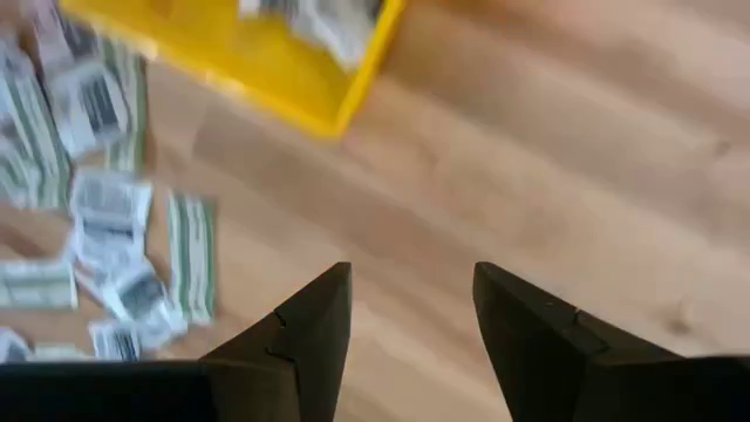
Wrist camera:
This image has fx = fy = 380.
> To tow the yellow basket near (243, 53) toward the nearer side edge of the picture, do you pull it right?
No.
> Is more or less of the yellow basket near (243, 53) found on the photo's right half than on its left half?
Less.
